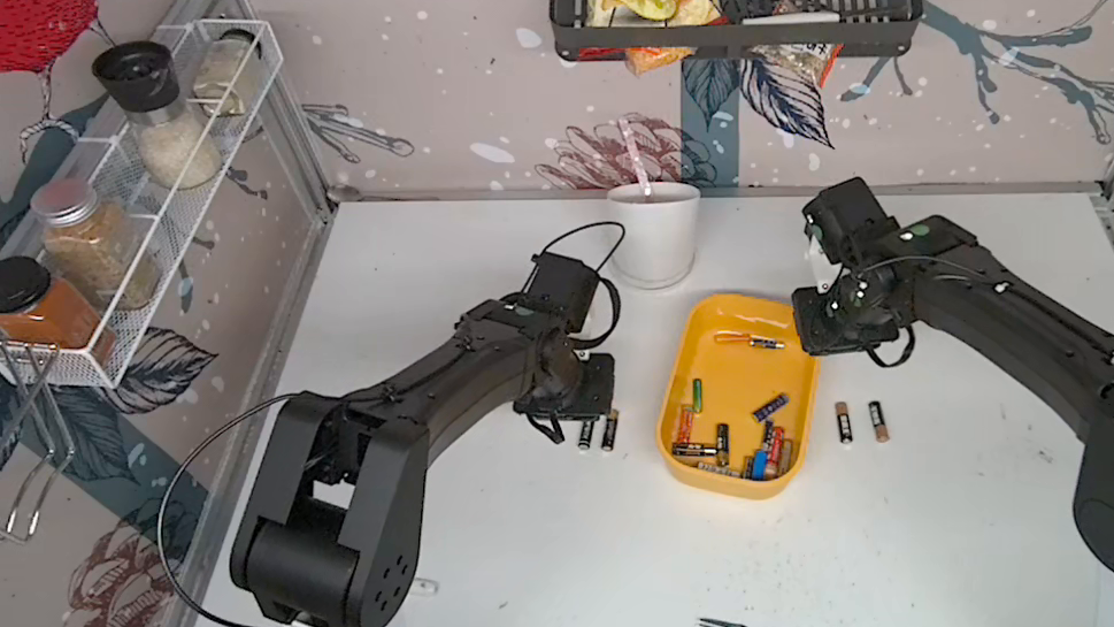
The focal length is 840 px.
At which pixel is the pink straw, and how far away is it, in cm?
(638, 167), 110.0 cm
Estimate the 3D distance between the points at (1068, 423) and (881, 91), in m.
0.721
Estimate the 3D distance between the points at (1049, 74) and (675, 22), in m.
0.587
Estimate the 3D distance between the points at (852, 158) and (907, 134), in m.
0.086
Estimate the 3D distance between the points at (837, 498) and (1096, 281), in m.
0.495
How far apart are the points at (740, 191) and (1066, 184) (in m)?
0.499
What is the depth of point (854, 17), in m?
0.951
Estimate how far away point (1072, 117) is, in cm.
121.3
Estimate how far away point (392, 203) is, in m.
1.260
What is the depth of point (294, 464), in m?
0.500
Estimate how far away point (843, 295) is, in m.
0.783
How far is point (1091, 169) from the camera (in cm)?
125.8
